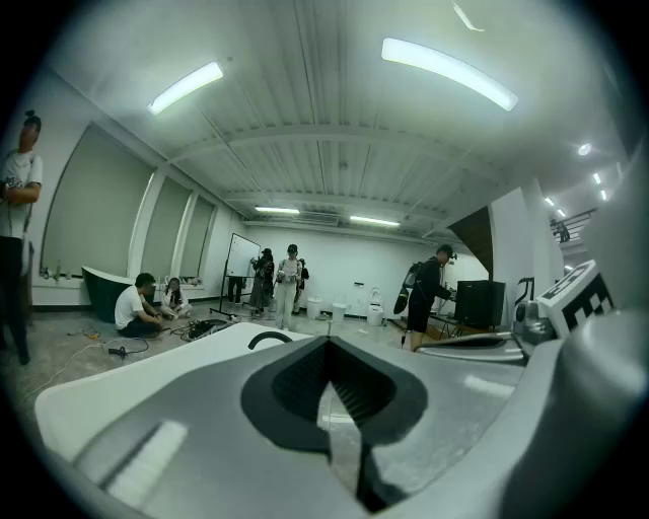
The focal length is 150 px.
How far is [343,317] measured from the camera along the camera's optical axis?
12.448ft

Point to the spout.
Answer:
(269, 334)

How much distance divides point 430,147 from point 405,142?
34.1cm

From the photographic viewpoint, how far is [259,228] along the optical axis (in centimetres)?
462.9

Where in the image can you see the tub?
[152,385]

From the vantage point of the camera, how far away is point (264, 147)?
6.351ft

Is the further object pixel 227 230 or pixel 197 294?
pixel 227 230

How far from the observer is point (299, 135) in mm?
1523

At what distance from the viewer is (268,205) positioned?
3696mm

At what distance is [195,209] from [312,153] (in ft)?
9.655

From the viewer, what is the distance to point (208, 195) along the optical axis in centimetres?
300.6

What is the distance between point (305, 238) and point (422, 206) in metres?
3.216

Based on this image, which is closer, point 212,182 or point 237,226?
point 212,182

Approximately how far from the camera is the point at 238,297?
3.442 m

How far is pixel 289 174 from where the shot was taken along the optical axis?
8.613ft

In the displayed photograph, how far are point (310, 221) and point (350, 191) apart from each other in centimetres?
156.5

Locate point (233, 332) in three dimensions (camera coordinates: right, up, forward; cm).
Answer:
(-73.5, -58.7, 103.8)

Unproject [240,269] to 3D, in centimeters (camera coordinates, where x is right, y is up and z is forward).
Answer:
(-187.9, -21.8, 310.2)

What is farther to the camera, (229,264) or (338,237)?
(338,237)
